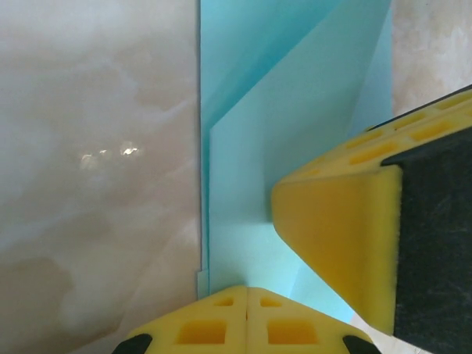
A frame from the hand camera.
Would the teal-blue paper at pixel 294,98 remain out ahead of the end effector after it moves 0.06 m forward? Answer: No.
Before grasping the teal-blue paper at pixel 294,98, should you move the gripper right? Answer: Yes.
